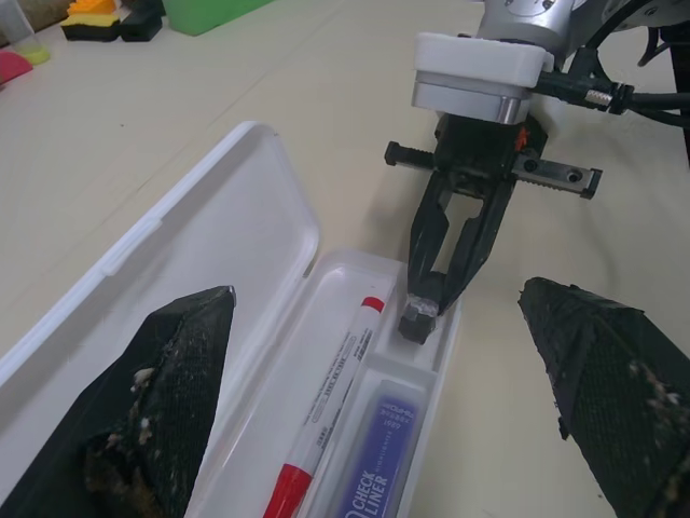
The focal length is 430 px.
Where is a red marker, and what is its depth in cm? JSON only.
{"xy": [298, 469], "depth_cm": 18.8}
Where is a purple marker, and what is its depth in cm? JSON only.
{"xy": [372, 486], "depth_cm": 18.0}
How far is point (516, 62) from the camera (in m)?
0.14
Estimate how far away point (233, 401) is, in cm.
21.0
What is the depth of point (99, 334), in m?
0.14
